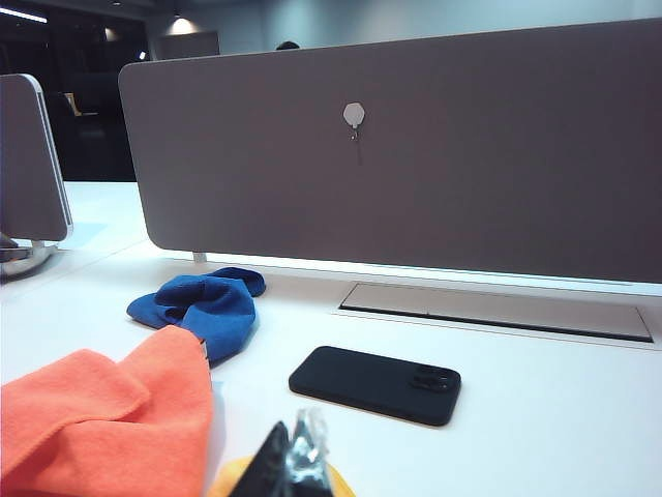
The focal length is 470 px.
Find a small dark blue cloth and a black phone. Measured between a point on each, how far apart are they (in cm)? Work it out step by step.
Small dark blue cloth: pixel (210, 304), depth ~ 60.9 cm
Black phone: pixel (385, 385), depth ~ 46.1 cm
Gap in the image plane ~ 22.0 cm
Depth gap = 60.9 - 46.1 = 14.8 cm
Straight-line distance = sqrt(gap in the image plane**2 + depth gap**2) = sqrt(22.0**2 + 14.8**2) = 26.5 cm
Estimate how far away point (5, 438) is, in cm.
33.5
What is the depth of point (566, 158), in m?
0.610
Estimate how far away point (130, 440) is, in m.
0.346
